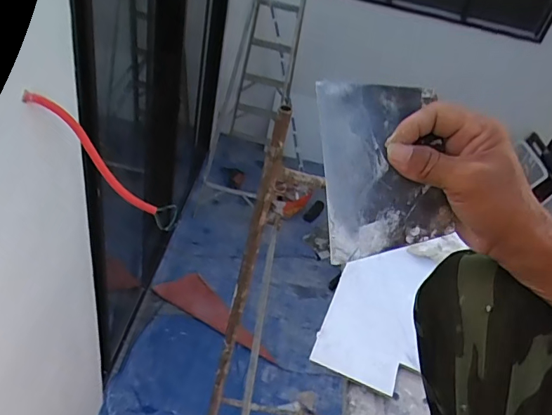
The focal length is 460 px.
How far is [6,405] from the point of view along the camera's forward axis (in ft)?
5.798

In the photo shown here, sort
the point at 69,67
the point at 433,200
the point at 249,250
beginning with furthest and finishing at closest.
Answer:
1. the point at 249,250
2. the point at 69,67
3. the point at 433,200

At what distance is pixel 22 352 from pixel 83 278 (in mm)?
355

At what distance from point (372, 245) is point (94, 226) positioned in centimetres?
155.3

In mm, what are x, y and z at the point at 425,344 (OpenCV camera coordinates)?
(138, 126, 426)

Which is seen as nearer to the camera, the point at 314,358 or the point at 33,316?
the point at 314,358

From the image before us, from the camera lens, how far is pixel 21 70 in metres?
1.247

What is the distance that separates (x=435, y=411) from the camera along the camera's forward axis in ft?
1.401

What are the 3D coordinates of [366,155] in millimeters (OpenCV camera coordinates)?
(71, -41, 362)

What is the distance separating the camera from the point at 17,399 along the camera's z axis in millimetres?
1796

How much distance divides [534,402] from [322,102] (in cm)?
27.9

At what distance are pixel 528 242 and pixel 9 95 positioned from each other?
1.343 metres

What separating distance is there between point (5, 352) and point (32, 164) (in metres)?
0.793

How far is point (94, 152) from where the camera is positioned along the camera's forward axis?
122.6 cm

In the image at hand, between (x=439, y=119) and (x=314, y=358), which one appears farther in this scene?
(x=314, y=358)

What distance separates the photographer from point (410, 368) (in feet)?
2.621

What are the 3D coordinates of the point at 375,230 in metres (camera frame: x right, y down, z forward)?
(0.076, 0.017, 0.350)

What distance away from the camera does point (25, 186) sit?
1435mm

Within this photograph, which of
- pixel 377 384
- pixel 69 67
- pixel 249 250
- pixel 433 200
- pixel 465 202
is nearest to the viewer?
pixel 465 202

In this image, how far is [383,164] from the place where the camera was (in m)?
0.357

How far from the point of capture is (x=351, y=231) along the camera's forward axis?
1.157 ft

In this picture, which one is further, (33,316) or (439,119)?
(33,316)

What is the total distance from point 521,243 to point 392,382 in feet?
1.695
